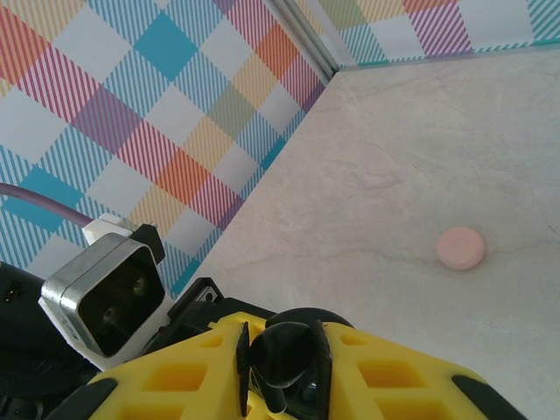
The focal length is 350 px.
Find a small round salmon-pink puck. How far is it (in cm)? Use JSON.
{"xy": [461, 249], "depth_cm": 36.9}
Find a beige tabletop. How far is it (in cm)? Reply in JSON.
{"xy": [411, 157], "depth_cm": 50.9}
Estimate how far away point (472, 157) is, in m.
0.44
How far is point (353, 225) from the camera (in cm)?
51.0
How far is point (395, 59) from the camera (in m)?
0.69
